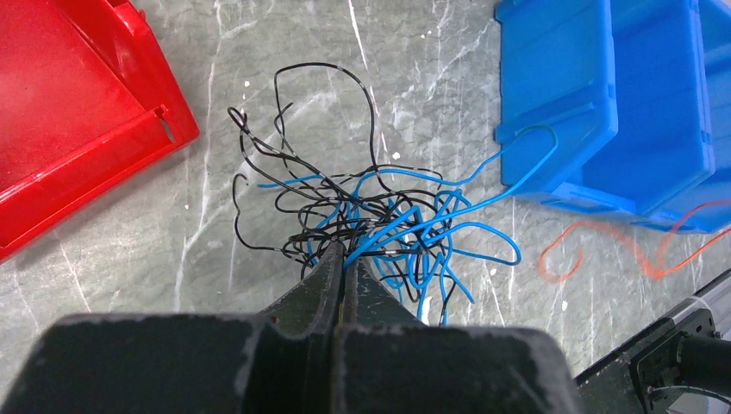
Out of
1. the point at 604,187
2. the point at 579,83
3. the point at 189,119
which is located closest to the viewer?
the point at 189,119

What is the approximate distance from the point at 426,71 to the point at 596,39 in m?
0.13

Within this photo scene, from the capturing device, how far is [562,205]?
1.154 feet

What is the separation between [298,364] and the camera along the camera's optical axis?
0.157 feet

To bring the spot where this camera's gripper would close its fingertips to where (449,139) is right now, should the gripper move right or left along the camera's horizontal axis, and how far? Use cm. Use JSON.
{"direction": "right", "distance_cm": 8.4}

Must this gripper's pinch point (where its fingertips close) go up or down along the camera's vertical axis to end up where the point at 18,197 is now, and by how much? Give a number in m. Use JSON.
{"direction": "up", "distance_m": 0.023}

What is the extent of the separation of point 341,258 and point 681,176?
1.208 ft

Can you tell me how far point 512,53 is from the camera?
1.222 feet

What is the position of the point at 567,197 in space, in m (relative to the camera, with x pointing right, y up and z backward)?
(0.179, 0.010, -0.325)

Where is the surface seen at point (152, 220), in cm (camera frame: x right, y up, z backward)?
(-12.9, -0.7, -22.4)

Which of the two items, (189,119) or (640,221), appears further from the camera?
(640,221)

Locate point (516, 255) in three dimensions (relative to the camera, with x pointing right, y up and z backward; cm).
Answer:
(14.8, -4.5, -36.0)

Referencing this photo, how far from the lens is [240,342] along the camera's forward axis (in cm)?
3.3

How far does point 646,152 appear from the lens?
36.5 centimetres

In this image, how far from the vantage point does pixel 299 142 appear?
273 millimetres

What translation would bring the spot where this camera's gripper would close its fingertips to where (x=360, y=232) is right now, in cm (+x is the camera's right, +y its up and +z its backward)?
(0.5, 0.8, -0.5)

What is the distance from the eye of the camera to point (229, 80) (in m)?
0.26

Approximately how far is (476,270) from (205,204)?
0.23 m

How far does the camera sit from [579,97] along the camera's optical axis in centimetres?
28.5

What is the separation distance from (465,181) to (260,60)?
0.649ft

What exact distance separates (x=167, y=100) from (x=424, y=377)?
0.20 meters

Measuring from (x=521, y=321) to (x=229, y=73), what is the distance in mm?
330

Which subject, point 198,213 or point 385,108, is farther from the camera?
point 385,108

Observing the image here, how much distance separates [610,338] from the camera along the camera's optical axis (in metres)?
0.41

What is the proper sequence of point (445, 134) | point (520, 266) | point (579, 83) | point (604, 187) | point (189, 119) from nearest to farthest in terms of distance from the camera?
point (189, 119) → point (579, 83) → point (445, 134) → point (520, 266) → point (604, 187)

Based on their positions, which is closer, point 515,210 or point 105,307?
point 105,307

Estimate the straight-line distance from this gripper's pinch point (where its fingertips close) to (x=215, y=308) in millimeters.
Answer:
130
